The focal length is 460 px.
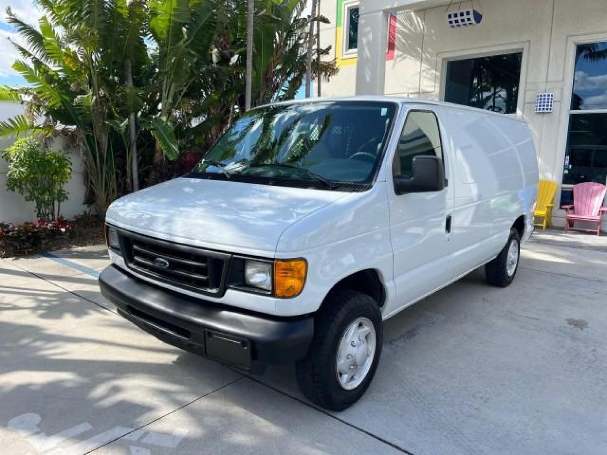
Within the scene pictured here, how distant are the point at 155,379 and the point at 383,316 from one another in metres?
1.77

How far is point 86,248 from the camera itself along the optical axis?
24.3ft

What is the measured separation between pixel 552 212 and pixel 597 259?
3.29 m

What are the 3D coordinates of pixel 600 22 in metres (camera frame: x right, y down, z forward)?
(6.20, -4.28, 9.67)

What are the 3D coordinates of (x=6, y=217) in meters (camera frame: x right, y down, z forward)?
(-4.98, -0.17, 7.77)

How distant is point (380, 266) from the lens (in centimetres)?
326

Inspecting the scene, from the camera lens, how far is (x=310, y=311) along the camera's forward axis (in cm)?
276

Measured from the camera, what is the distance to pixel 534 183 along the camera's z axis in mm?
6512

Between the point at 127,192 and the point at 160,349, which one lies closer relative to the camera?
the point at 160,349

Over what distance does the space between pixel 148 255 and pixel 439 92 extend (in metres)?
10.8

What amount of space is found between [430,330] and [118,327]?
3.00 m

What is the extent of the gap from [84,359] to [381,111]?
312 centimetres

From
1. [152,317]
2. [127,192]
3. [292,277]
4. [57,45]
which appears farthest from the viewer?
[127,192]

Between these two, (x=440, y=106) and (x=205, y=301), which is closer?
(x=205, y=301)

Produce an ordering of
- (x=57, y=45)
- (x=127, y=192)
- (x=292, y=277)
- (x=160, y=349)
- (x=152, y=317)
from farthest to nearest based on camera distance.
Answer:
1. (x=127, y=192)
2. (x=57, y=45)
3. (x=160, y=349)
4. (x=152, y=317)
5. (x=292, y=277)

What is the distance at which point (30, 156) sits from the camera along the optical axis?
7129 millimetres

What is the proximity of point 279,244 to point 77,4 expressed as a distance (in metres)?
6.75

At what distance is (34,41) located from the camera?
310 inches

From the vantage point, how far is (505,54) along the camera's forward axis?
36.9 feet

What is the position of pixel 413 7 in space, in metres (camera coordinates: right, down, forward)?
(2.59, -5.17, 10.86)

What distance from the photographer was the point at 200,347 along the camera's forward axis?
9.33 feet

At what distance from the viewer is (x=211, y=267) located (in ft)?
9.15

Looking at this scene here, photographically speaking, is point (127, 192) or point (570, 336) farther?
point (127, 192)
